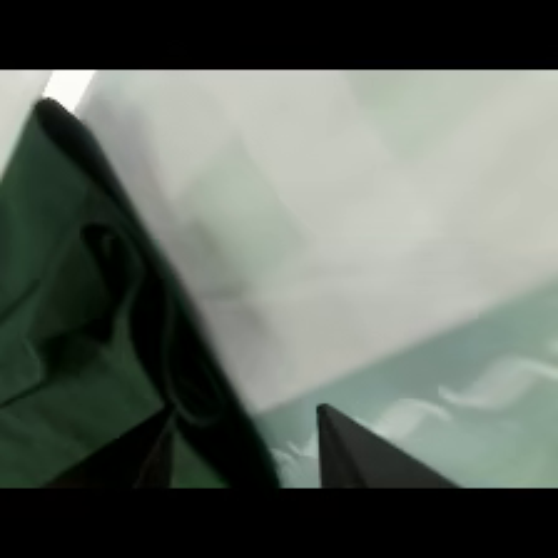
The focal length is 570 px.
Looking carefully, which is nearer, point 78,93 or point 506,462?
point 506,462

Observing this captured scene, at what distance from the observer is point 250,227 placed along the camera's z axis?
0.681 feet

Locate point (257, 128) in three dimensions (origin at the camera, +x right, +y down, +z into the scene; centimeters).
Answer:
(0.5, -6.1, 19.1)

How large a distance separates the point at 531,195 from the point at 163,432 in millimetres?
119

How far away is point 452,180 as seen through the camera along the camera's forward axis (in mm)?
156

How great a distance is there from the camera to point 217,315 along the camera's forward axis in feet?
0.77

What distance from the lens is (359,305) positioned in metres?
0.19

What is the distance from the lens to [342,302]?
0.19 meters

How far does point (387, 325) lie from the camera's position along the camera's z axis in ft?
0.60

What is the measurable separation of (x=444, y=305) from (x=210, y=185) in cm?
9.5

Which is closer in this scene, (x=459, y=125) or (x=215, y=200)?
(x=459, y=125)

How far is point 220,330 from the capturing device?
0.774 ft

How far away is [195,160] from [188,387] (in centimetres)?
9.5

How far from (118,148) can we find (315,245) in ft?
0.33

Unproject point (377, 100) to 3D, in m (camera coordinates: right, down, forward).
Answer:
(0.038, -0.059, 0.162)

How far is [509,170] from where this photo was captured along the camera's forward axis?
146mm

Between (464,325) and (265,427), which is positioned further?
(265,427)

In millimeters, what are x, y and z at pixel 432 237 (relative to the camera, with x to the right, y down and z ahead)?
(55, -21, 165)

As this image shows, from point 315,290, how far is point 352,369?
31 mm

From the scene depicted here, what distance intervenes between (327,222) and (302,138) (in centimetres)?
2.8

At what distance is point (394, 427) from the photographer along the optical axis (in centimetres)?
19.6
